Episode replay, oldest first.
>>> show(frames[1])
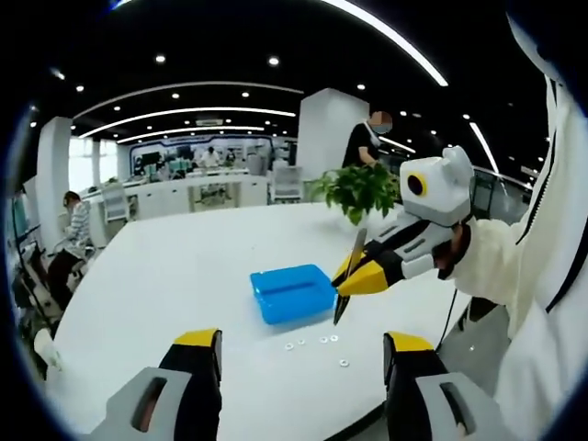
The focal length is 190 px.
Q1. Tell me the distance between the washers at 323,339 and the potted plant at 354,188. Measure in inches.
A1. 22.2

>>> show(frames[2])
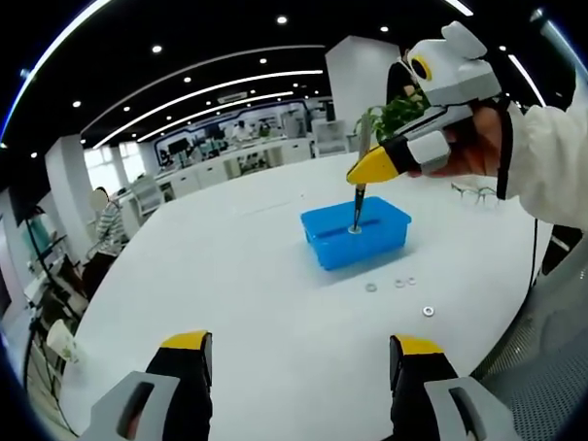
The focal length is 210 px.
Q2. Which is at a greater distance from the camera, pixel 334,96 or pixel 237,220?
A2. pixel 334,96

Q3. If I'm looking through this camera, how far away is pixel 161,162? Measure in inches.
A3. 194.0

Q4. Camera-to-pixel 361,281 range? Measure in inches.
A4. 10.6

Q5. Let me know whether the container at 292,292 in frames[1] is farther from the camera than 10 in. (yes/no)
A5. Yes

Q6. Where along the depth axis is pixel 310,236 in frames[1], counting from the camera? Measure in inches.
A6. 31.0

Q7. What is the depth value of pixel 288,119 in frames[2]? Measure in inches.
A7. 124.1

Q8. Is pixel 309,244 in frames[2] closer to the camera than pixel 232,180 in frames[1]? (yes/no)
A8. Yes

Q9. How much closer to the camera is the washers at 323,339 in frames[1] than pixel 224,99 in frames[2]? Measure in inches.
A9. 173.8

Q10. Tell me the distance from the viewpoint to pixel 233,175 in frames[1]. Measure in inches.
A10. 109.6

